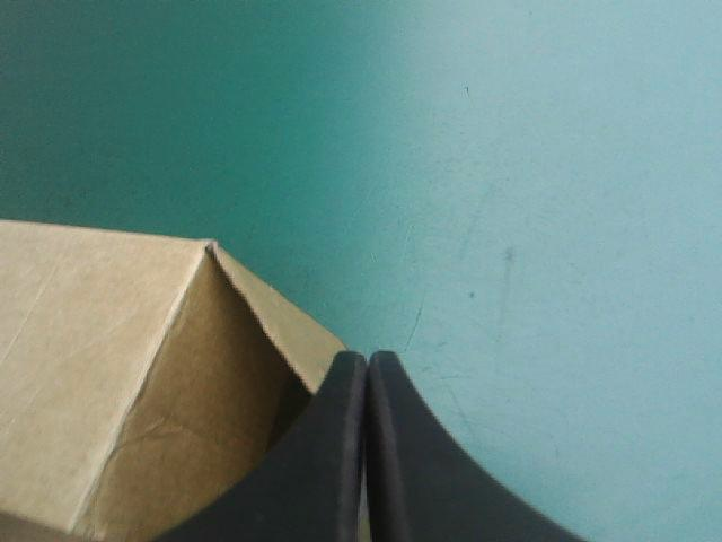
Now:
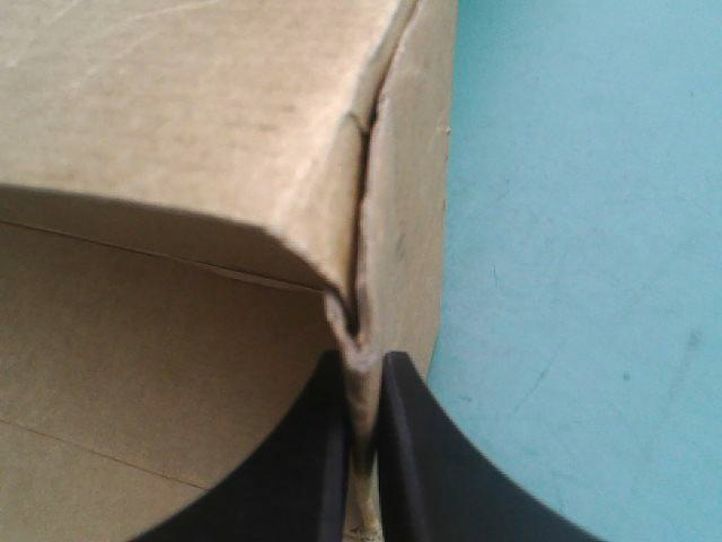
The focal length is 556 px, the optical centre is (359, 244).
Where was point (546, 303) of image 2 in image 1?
[408, 266]
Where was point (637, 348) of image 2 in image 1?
[475, 274]
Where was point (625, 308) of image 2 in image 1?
[460, 251]
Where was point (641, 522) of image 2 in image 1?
[507, 385]
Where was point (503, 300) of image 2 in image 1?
[380, 275]
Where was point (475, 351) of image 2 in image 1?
[371, 316]
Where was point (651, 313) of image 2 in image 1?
[477, 248]
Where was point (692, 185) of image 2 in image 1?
[482, 154]
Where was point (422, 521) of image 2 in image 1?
on the gripper
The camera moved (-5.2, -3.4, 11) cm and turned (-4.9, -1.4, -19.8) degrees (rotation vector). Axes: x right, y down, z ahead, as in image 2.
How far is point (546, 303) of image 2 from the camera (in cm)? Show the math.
Match in image 1: (408, 266)
Lens distortion: small
With the camera's turn undone = (408, 266) rotated by (4.9, 1.4, 19.8) degrees = (419, 237)
Shift in x = 419 − 546 = -127 px
Pixels from centre = 419 − 359 = 60 px
Depth = (focal length × move right − pixels from centre × move ahead) / shift = (556 × (-5.2) − 60 × 11) / (-127) = (-2891.2 − 660) / (-127) = -3551.2 / (-127) = 28.0 cm
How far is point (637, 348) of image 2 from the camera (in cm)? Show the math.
Match in image 1: (475, 274)
Lens distortion: small
With the camera's turn undone = (475, 274) rotated by (4.9, 1.4, 19.8) degrees = (480, 267)
Shift in x = 480 − 637 = -157 px
Pixels from centre = 480 − 359 = 121 px
Depth = (focal length × move right − pixels from centre × move ahead) / shift = (556 × (-5.2) − 121 × 11) / (-157) = (-2891.2 − 1331) / (-157) = -4222.2 / (-157) = 26.9 cm
